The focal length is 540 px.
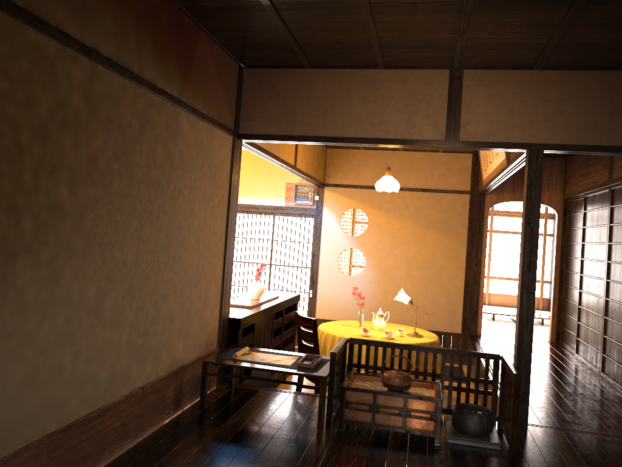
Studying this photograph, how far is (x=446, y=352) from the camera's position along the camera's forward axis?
396cm

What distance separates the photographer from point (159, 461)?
114 inches

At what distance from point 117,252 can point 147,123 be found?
2.46 feet

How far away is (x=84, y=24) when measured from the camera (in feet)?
7.97

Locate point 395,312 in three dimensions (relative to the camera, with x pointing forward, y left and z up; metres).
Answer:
(7.93, -1.24, -1.39)

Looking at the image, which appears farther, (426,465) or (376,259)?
(376,259)

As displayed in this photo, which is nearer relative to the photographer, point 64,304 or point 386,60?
point 64,304

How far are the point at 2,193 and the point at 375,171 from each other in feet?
21.2

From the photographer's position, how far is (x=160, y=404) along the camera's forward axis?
3371 millimetres

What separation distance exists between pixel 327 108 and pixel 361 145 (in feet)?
1.31

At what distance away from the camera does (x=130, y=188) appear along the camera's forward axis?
114 inches

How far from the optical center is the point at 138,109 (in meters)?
2.92

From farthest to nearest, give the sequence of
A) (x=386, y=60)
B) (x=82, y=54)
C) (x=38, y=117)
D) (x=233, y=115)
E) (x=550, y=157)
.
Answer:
(x=550, y=157) > (x=233, y=115) > (x=386, y=60) > (x=82, y=54) > (x=38, y=117)

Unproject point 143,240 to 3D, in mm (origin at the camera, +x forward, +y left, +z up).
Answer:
(3062, 952, -128)

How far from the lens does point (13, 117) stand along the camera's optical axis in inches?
80.9

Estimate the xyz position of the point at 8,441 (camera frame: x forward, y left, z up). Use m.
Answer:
(2.14, 1.20, -0.88)

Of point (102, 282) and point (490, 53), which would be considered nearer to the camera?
point (102, 282)

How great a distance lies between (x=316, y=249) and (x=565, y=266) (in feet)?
11.6

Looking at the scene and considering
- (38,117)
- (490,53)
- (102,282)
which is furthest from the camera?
(490,53)

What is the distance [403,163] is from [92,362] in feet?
19.9

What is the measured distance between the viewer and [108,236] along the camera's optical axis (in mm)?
2718

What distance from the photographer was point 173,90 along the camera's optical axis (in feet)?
10.8

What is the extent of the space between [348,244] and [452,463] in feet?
16.7
